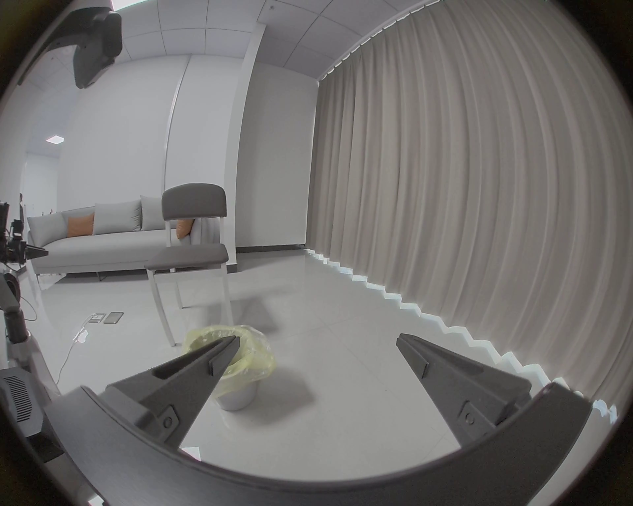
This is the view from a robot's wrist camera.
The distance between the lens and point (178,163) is 163.1cm.
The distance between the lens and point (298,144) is 230.1cm.
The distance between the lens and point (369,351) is 77.4cm.
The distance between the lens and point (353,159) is 164.7cm.
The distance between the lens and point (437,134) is 87.2cm.
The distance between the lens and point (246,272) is 166.2cm.
